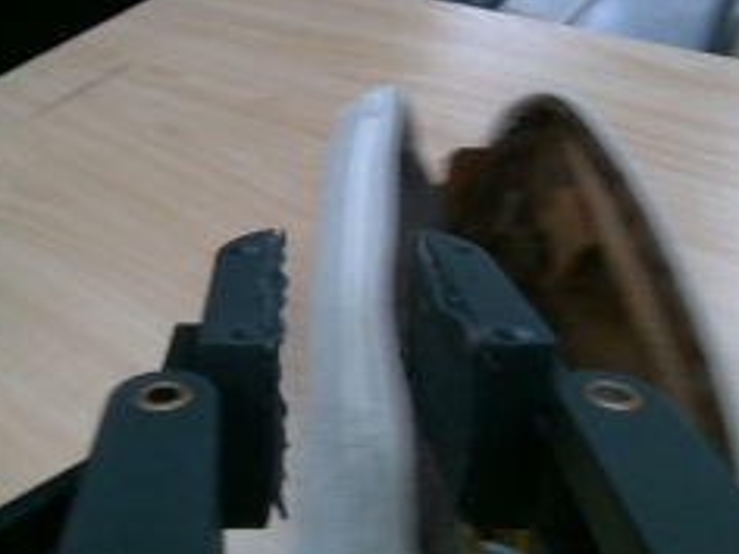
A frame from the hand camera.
**does the spot at pixel (36, 226) sit closer to the lens than the spot at pixel (408, 455) does
[A] Yes
[B] No**
[B] No

**The spot at pixel (201, 245) is how far from the camera?
[A] 138.3cm
[B] 33.5cm
[C] 53.7cm
[D] 86.2cm**
[B] 33.5cm

**Which is farther out, the spot at pixel (537, 117) or the spot at pixel (336, 348)?
[A] the spot at pixel (537, 117)
[B] the spot at pixel (336, 348)**
[A] the spot at pixel (537, 117)

**The spot at pixel (358, 386) and the spot at pixel (142, 179): which is further from the camera?
[A] the spot at pixel (142, 179)
[B] the spot at pixel (358, 386)**
[A] the spot at pixel (142, 179)

